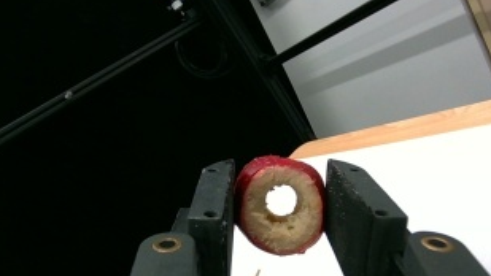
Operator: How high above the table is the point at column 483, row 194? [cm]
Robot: 0.0
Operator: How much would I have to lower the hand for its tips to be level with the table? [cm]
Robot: 15.0
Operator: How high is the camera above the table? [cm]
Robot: 19.1
